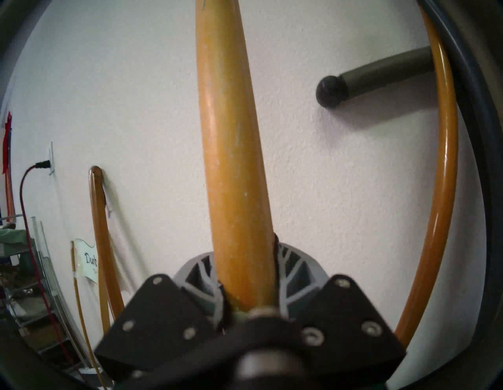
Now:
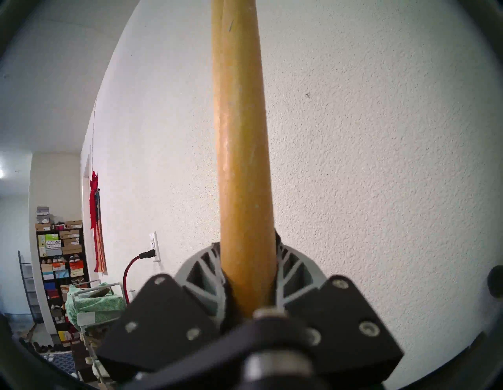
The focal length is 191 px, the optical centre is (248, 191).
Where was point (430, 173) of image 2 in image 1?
[260, 27]
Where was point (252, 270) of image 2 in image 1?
moved
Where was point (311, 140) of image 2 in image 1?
[182, 17]
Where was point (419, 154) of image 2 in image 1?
[253, 15]
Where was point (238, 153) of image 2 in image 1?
moved
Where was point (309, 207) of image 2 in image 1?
[173, 68]
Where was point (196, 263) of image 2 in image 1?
on the gripper
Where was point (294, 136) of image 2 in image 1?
[171, 17]
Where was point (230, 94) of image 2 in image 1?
moved
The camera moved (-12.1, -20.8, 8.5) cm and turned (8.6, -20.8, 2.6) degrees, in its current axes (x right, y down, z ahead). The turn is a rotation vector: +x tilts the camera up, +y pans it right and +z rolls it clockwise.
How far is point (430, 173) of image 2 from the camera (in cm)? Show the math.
In image 1: (260, 27)
Lens distortion: too large to triangulate
Depth ≈ 21.1 cm
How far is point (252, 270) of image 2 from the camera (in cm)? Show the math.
In image 1: it moved, so can't triangulate
Depth ≈ 8.3 cm
